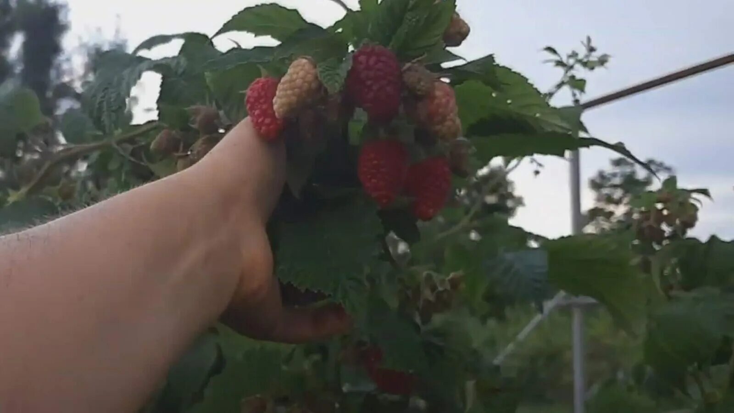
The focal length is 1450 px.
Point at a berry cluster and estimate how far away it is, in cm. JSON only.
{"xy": [381, 108], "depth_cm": 57.1}
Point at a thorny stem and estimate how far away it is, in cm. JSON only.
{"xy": [80, 153], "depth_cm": 77.9}
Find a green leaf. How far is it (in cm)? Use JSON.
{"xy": [542, 145], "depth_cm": 67.5}
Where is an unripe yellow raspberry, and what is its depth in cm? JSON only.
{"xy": [297, 88], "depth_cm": 56.3}
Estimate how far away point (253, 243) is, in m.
0.59
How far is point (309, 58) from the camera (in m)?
0.58
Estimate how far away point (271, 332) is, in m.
0.62
